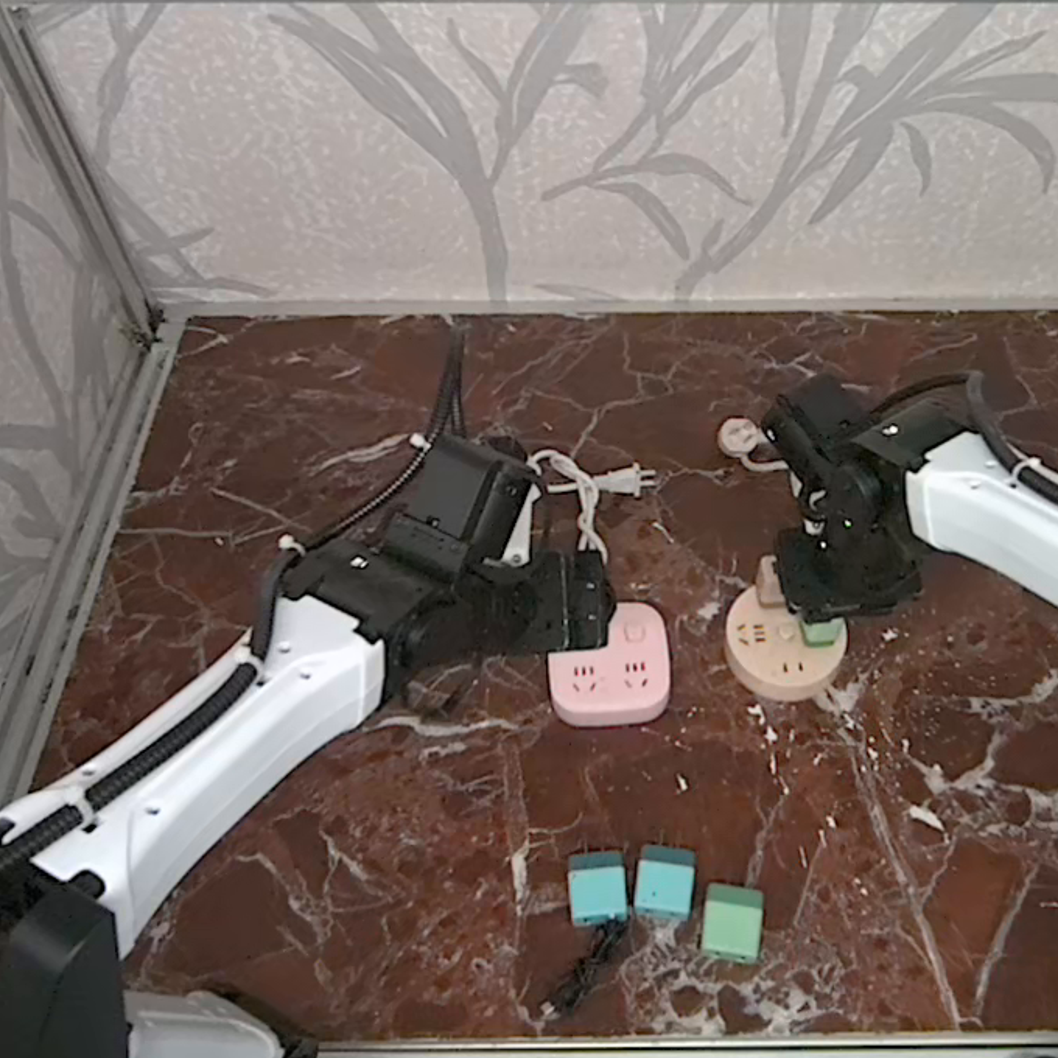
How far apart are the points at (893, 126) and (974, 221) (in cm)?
16.2
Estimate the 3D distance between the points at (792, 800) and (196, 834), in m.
0.53
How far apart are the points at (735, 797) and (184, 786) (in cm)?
52.1
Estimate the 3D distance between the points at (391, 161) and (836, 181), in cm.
44.9
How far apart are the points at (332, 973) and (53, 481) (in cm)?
57.0
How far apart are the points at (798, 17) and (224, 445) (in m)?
0.68
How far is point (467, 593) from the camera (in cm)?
68.1
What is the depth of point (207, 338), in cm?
122.6
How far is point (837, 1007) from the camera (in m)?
0.80
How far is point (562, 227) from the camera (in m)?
1.21
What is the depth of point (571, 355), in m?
1.20
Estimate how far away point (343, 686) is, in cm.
55.7
